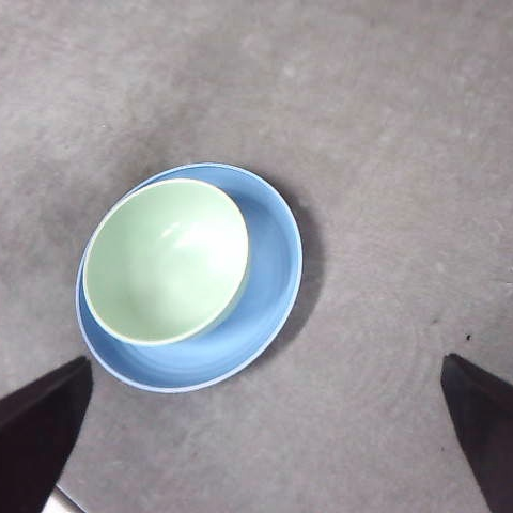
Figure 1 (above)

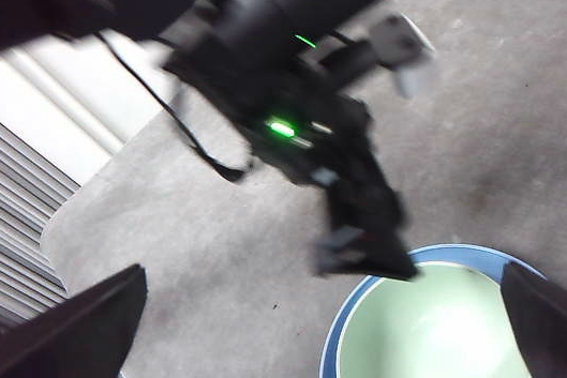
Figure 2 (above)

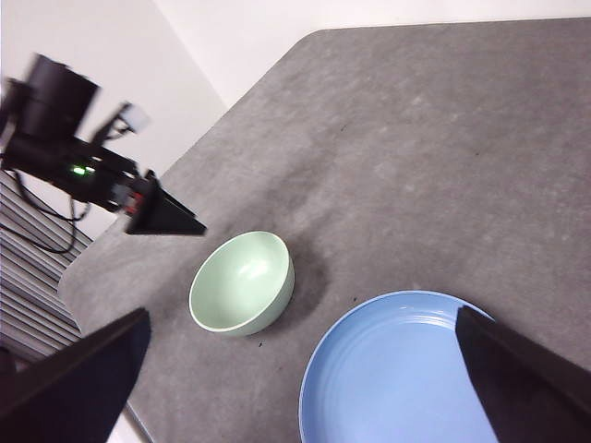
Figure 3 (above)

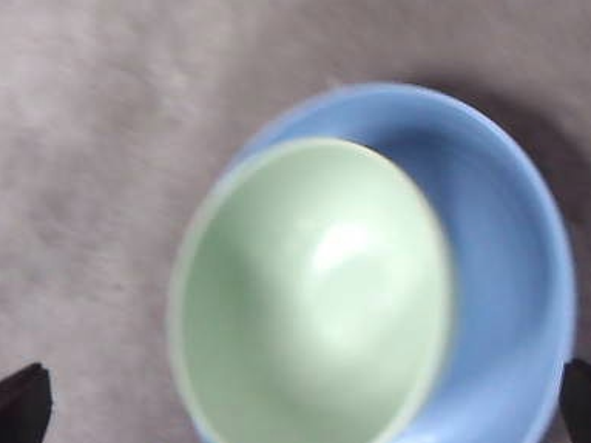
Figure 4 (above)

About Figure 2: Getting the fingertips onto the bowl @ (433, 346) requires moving 0.087 m right, 0.204 m down and 0.201 m forward.
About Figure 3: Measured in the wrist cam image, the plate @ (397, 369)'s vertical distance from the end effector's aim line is 0.199 m down.
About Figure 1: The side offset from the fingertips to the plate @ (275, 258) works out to 0.006 m right.
